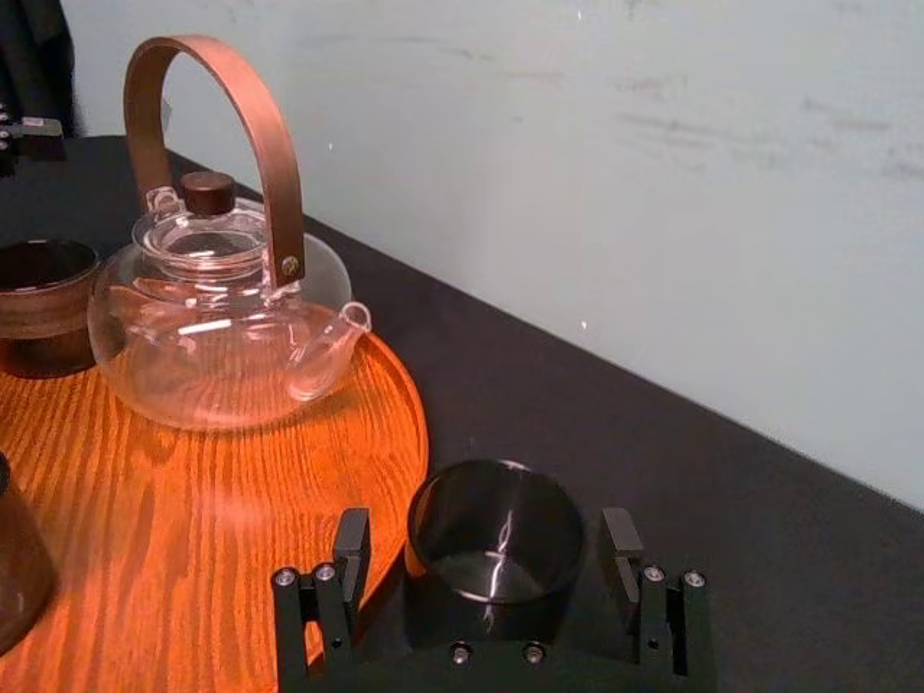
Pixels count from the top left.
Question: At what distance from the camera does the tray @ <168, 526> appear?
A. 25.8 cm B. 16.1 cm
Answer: A.

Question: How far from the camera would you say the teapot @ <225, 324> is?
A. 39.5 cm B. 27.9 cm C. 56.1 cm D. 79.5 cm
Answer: B.

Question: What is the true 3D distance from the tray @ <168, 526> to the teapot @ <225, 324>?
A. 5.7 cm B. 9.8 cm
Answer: B.

